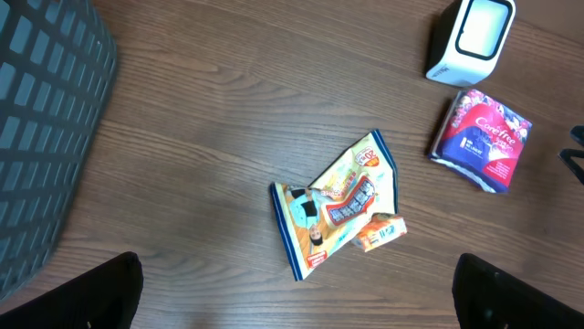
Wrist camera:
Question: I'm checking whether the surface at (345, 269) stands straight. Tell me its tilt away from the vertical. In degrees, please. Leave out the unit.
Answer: 90

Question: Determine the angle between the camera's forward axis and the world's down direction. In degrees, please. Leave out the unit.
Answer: 10

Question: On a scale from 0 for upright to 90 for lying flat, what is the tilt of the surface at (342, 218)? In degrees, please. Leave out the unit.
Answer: 36

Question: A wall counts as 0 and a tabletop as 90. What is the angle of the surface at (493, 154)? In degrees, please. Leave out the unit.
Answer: 87

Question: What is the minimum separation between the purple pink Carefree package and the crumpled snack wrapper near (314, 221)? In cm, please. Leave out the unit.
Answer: 6.3

